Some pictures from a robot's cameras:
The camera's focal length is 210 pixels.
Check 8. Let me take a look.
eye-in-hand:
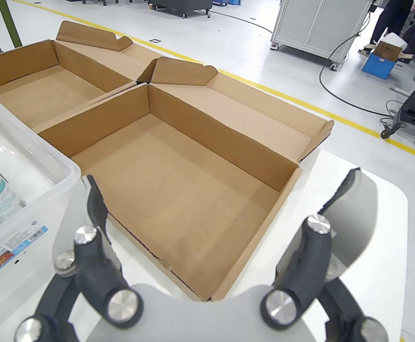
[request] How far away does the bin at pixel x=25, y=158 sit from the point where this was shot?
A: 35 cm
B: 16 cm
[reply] A
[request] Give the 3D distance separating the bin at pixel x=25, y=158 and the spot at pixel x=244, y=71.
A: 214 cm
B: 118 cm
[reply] A
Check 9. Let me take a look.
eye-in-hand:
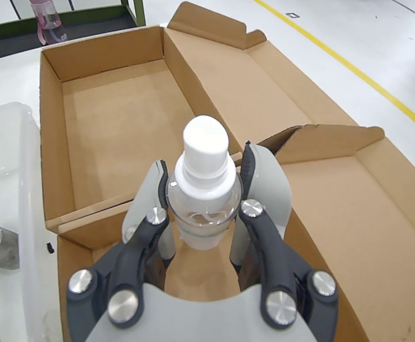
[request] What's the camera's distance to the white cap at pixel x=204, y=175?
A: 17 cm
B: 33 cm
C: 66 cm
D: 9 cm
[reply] D
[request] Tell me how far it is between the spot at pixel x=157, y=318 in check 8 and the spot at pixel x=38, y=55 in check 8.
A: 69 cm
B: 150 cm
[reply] A
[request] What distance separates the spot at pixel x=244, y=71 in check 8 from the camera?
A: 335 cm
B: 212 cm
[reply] B
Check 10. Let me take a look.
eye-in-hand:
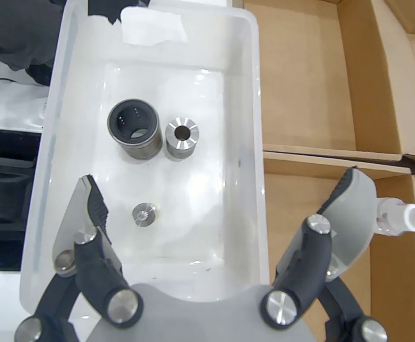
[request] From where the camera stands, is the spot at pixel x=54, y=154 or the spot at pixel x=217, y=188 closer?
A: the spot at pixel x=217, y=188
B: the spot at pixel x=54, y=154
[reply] B
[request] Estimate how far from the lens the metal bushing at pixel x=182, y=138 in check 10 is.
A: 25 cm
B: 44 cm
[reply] A
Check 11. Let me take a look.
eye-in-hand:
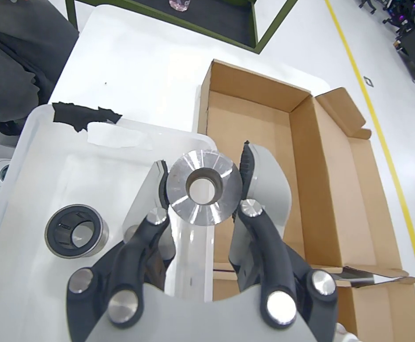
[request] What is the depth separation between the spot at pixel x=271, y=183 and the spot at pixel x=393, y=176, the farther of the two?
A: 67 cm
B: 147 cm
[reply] B
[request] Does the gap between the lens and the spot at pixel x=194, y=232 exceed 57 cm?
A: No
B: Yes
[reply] A
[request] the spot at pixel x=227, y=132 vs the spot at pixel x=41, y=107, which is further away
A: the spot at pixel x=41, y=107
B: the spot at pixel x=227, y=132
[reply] B
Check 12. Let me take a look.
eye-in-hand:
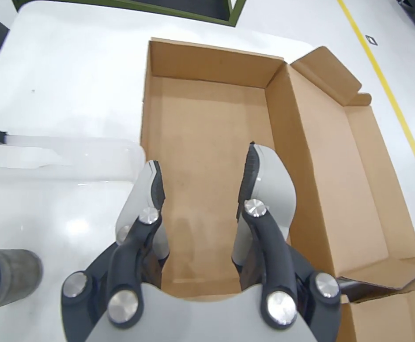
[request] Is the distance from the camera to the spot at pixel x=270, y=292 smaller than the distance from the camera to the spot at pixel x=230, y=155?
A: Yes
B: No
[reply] A
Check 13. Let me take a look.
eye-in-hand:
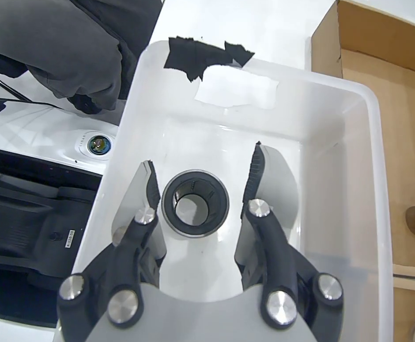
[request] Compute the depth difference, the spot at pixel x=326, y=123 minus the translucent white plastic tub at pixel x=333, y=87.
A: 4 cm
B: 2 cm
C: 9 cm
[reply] A
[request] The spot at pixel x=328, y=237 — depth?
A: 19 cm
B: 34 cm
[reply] A
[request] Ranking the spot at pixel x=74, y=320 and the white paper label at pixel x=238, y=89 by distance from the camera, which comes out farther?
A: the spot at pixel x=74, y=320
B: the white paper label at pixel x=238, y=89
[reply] B
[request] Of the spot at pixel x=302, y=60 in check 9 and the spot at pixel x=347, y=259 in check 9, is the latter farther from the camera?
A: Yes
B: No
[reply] B
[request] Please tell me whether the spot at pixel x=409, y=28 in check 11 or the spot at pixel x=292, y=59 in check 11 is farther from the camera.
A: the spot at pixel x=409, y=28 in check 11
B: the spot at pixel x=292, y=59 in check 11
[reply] A
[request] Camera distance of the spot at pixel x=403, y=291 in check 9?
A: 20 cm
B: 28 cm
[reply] A
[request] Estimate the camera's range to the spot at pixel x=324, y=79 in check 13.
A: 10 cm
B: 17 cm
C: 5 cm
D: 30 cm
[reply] B
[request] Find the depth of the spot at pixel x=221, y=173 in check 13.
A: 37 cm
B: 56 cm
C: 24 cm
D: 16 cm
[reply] C
